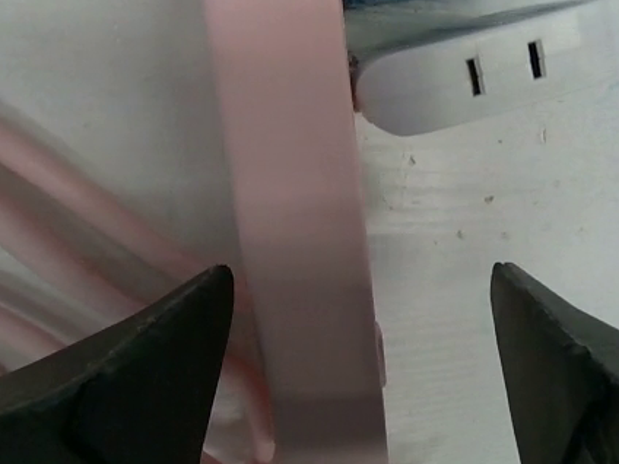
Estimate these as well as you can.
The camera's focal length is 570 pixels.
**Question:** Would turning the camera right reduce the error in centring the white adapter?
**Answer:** Yes.

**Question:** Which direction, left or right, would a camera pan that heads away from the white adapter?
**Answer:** Left.

